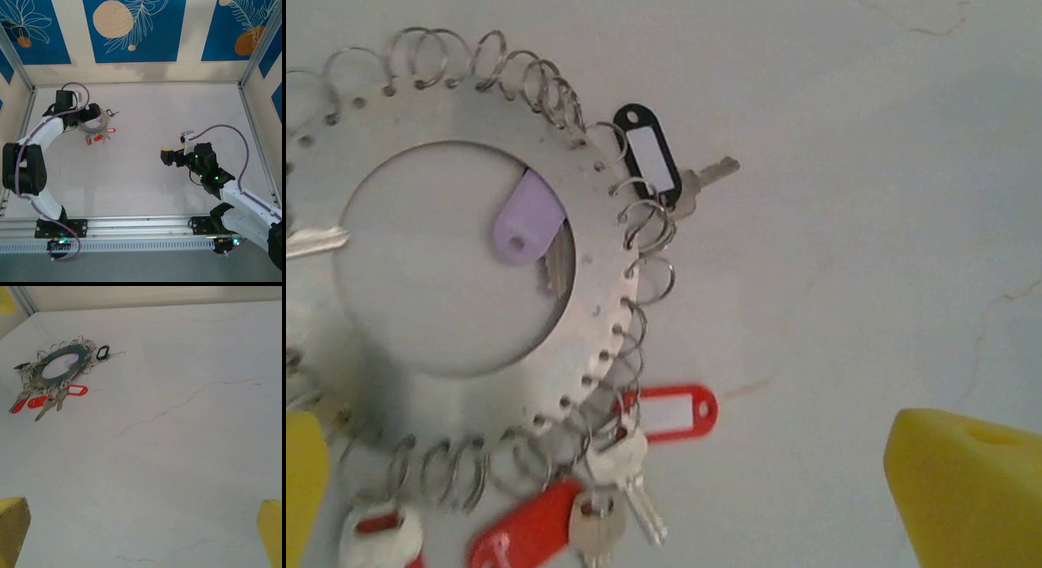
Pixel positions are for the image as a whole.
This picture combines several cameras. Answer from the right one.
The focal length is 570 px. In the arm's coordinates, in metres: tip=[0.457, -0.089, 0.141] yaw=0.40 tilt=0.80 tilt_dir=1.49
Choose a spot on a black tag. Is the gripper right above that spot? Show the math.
Black tag: pixel (646, 154)
Where the gripper would land: (461, 404)
Offset right in the image ≈ 0.074 m
Offset up in the image ≈ 0.103 m
Image right, in the arm's axes = (cos(yaw), sin(yaw)) = (cos(0.40), sin(0.40)) = (0.921, 0.389)
Image up, in the arm's axes = (-sin(yaw), cos(yaw)) = (-0.389, 0.921)
Move = offset right × image right + offset up × image up = 0.074 × (0.921, 0.389) + 0.103 × (-0.389, 0.921) = (0.028, 0.124) m
Goal = tip + move = (0.457, -0.089) + (0.028, 0.124) = (0.485, 0.035) m
Length of the move = √(0.028² + 0.124²) = 0.127 m
Lined up (within 0.02 m)? 0.127 ≥ 0.02, so no
